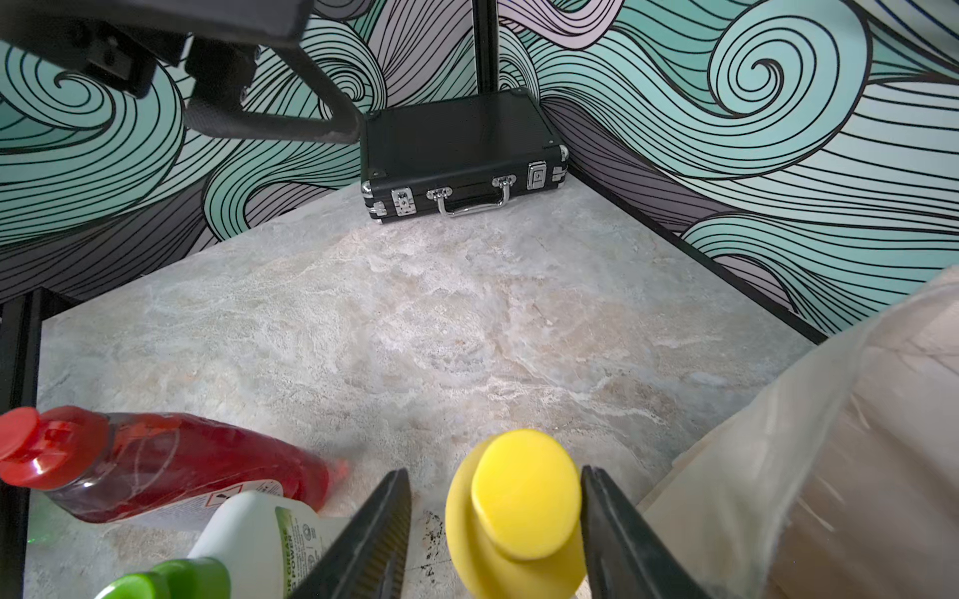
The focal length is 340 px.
Where is the yellow bottle located with respect to the camera? Answer as x, y, z in cm, with axes x right, y down, z forward. (0.6, 4.4, 7.8)
